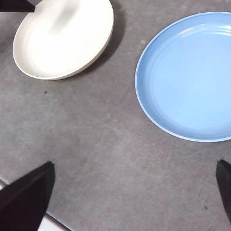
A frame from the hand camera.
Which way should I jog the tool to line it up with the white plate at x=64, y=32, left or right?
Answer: left
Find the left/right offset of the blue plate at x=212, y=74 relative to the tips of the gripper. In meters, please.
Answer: right 0.11 meters
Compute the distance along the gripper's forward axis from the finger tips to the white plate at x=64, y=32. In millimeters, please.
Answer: approximately 410 millimeters
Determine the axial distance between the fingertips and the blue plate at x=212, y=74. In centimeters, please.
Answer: approximately 26 centimeters
